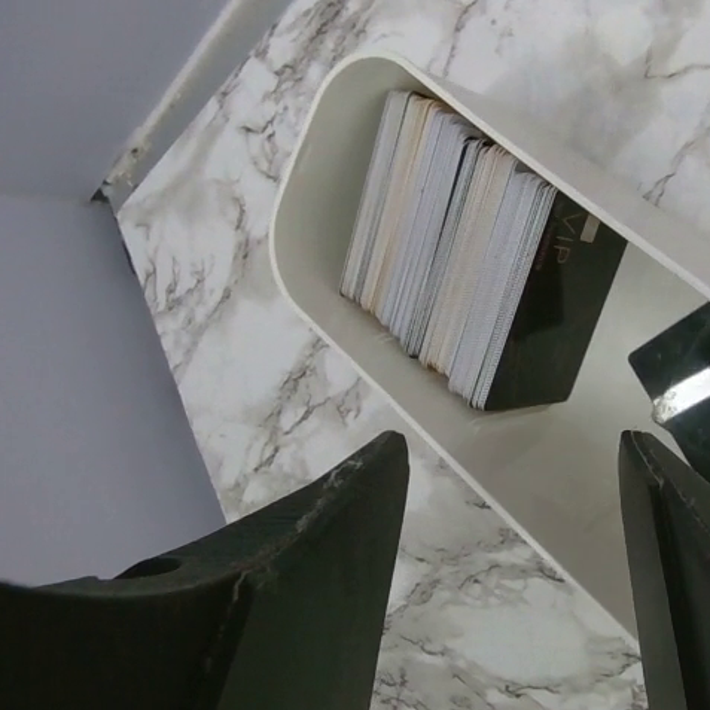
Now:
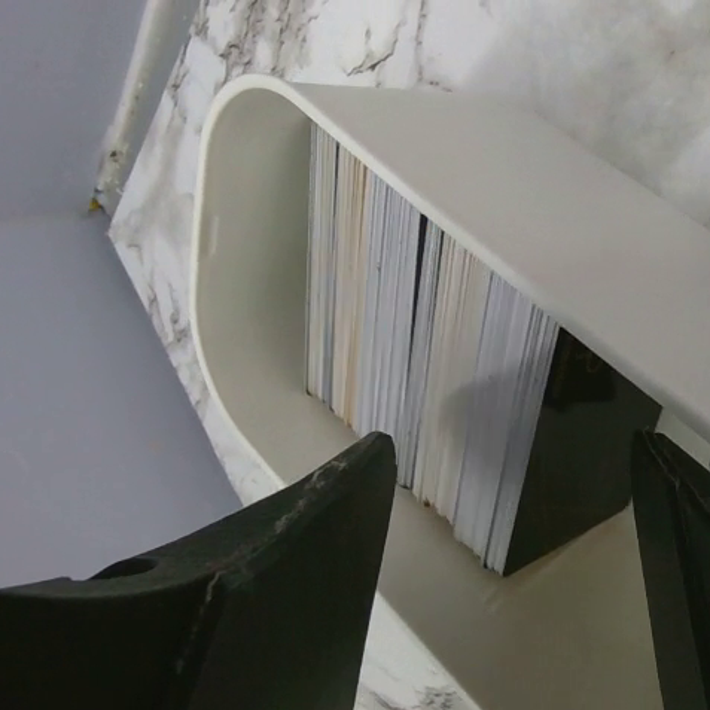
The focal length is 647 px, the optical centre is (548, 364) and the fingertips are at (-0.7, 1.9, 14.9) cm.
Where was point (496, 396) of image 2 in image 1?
[496, 275]
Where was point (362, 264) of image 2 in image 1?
[410, 186]
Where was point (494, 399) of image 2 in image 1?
[495, 278]
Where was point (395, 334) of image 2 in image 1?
[425, 236]
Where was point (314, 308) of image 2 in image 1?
[361, 223]
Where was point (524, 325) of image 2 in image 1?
[524, 221]
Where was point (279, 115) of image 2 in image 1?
[371, 84]
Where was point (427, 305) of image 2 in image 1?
[456, 213]
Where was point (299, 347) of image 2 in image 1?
[340, 260]
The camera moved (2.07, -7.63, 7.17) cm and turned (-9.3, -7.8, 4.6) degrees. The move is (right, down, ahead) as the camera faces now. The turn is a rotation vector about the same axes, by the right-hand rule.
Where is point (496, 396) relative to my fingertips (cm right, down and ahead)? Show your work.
In image 1: (496, 275)
Lens distortion: small
Corrected for the turn = (496, 275) rotated by (9.3, 7.8, -4.6) degrees = (573, 166)
Parallax in y = 166 - 396 = -230 px
Pixels from centre = 166 - 364 = -198 px
Depth = (focal length × move down - pixels from centre × move ahead) / parallax = (647 × (-7.63) - (-198) × 7.17) / (-230) = (-4936.61 - (-1419.66)) / (-230) = -3516.95 / (-230) = 15.3 cm
Right of the camera = (x - centre x) × depth / focal length = (496 - 548) × 15.3 / 647 = -1.2 cm
Down from the camera = (y - centre y) × depth / focal length = (396 - 364) × 15.3 / 647 = 0.8 cm
Offset = (right, down, depth) - fingertips = (-1.2, 0.8, 15.3) - (-0.7, 1.9, 14.9) = (-0.5, -1.1, 0.4) cm
If I closed now, would that point be between the fingertips? maybe
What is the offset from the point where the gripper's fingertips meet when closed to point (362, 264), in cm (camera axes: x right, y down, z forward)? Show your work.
In image 1: (410, 186)
Lens distortion: small
Corrected for the turn = (410, 186) rotated by (9.3, 7.8, -4.6) degrees = (476, 81)
Parallax in y = 81 - 264 = -183 px
Pixels from centre = 81 - 364 = -283 px
Depth = (focal length × move down - pixels from centre × move ahead) / parallax = (647 × (-7.63) - (-283) × 7.17) / (-183) = (-4936.61 - (-2029.11)) / (-183) = -2907.5 / (-183) = 15.9 cm
Right of the camera = (x - centre x) × depth / focal length = (362 - 548) × 15.9 / 647 = -4.6 cm
Down from the camera = (y - centre y) × depth / focal length = (264 - 364) × 15.9 / 647 = -2.5 cm
Offset = (right, down, depth) - fingertips = (-4.6, -2.5, 15.9) - (-0.7, 1.9, 14.9) = (-3.9, -4.4, 1.0) cm
If I closed now, would that point be between the fingertips? no
